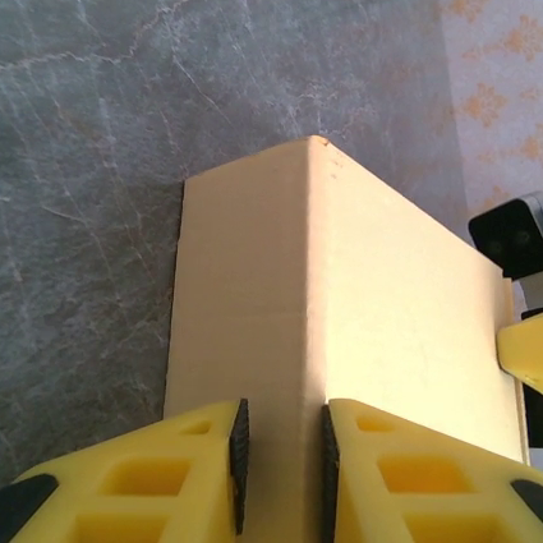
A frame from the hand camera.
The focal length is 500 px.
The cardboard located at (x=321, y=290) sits 2.6 cm from the gripper's fingertips.
